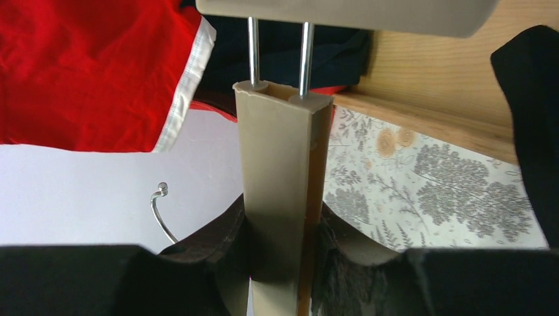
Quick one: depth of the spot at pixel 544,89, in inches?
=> 6.4 in
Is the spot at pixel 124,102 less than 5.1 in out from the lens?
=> No
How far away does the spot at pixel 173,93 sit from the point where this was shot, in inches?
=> 12.4 in
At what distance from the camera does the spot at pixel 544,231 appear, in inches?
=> 7.2 in
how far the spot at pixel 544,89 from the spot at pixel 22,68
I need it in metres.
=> 0.416 m
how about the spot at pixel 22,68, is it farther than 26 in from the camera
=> No
